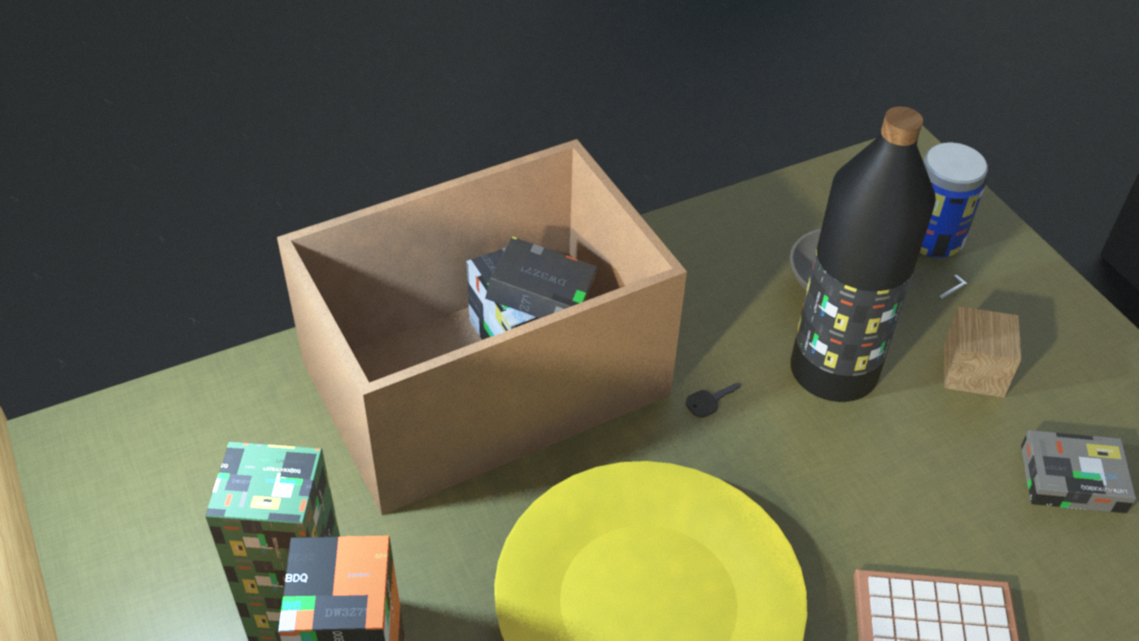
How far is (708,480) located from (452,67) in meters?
1.744

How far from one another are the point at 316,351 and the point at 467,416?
0.158 meters

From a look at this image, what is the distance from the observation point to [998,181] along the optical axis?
2465 mm

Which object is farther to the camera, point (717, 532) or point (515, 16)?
point (515, 16)

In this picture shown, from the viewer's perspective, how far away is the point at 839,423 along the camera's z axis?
3.903 feet

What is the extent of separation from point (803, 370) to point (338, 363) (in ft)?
1.477

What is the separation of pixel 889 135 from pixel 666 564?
0.406 metres

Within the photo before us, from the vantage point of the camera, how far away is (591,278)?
1.165 metres

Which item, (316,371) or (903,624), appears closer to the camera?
(903,624)

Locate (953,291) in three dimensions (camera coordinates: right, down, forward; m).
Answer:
(0.403, -0.030, 1.309)

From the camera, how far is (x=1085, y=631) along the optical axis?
1.047 metres

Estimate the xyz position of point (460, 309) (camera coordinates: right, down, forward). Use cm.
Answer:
(-11.1, -1.1, 127.2)

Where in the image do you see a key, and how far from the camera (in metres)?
(707, 401), 1.199 metres

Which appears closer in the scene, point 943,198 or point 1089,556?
point 1089,556

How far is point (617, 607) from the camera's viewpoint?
104.8 cm

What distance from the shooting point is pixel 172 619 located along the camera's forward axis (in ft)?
3.396

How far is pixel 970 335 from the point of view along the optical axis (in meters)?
1.192

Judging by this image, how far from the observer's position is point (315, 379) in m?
1.190
